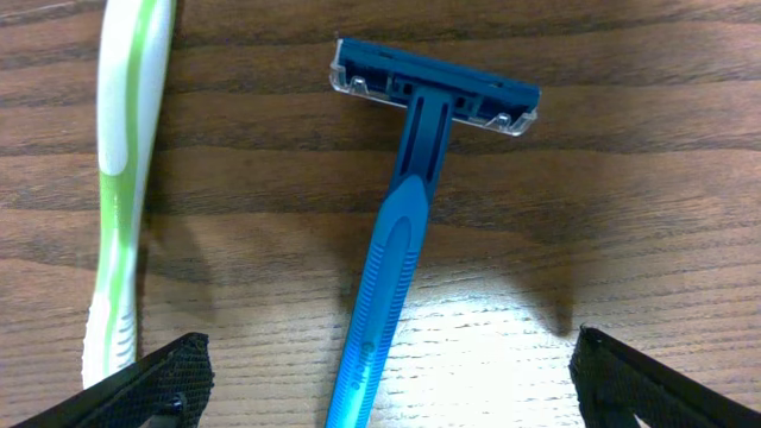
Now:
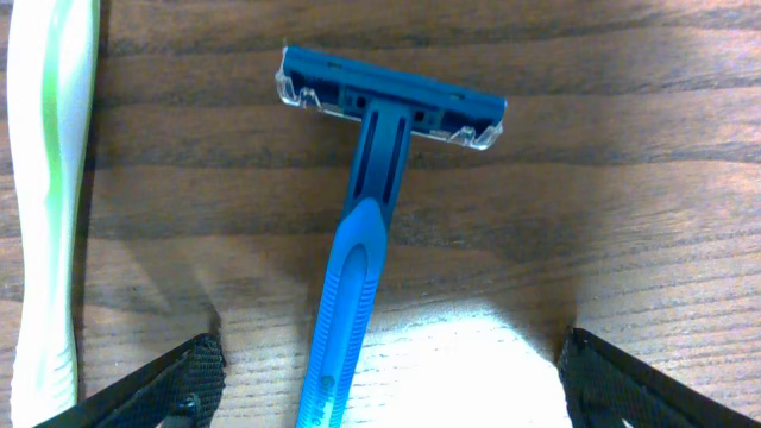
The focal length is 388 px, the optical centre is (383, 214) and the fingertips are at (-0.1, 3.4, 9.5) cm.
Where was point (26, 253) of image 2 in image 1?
[103, 224]
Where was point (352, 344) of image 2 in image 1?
[392, 312]
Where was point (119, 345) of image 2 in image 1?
[175, 312]
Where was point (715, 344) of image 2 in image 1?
[737, 329]
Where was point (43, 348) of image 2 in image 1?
[110, 313]
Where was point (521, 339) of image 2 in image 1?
[547, 318]
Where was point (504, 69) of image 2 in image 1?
[538, 61]
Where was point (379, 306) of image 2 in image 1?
[415, 281]
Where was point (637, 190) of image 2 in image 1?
[663, 177]
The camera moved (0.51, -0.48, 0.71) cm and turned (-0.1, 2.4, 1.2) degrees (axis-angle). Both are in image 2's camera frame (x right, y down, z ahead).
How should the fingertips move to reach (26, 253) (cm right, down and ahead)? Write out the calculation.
Match in image 1: (103, 224)
Lens distortion: small
Corrected for the turn = (103, 224) rotated by (0.1, -2.4, -1.2) degrees = (78, 230)
Shift in x = 78 − 26 = 52 px
Pixels from centre = 78 − 383 = -305 px
Depth = (focal length × move right − pixels from centre × move ahead) ÷ shift = (388 × 0.51 − (-305) × 0.71) ÷ 52 = (197.88 − (-216.55)) ÷ 52 = 414.43 ÷ 52 = 8.0 cm
Right of the camera ≈ -7.5 cm
Down from the camera ≈ 0.8 cm
From the fingertips = (right, down, depth) − fingertips = (-7.5, 0.8, 8.0) − (-0.1, 3.4, 9.5) = (-7.4, -2.6, -1.5) cm
Is that point where the fingertips would close? no
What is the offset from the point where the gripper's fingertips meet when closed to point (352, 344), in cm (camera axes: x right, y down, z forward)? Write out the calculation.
Match in image 1: (392, 312)
Lens distortion: small
Corrected for the turn = (392, 312) rotated by (0.1, -2.4, -1.2) degrees = (378, 311)
Shift in y = 311 − 344 = -33 px
Pixels from centre = 311 − 214 = 97 px
Depth = (focal length × move down − pixels from centre × move ahead) ÷ shift = (388 × (-0.48) − 97 × 0.71) ÷ (-33) = (-186.24 − 68.87) ÷ (-33) = -255.11 ÷ (-33) = 7.7 cm
Right of the camera = (x − centre x) × depth ÷ focal length = (352 − 383) × 7.7 ÷ 388 = -0.6 cm
Down from the camera = (y − centre y) × depth ÷ focal length = (344 − 214) × 7.7 ÷ 388 = 2.6 cm
From the fingertips = (right, down, depth) − fingertips = (-0.6, 2.6, 7.7) − (-0.1, 3.4, 9.5) = (-0.5, -0.8, -1.8) cm
Is that point where the fingertips would close? maybe
